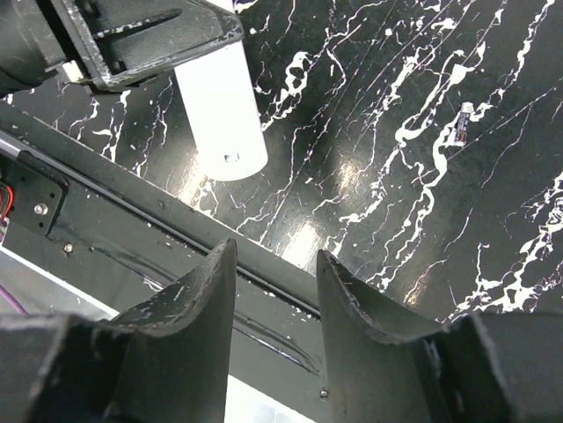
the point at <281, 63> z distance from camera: 35.4 cm
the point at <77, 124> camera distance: 39.0 cm
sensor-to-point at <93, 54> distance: 17.6 cm
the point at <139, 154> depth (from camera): 38.8 cm
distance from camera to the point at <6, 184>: 39.8 cm
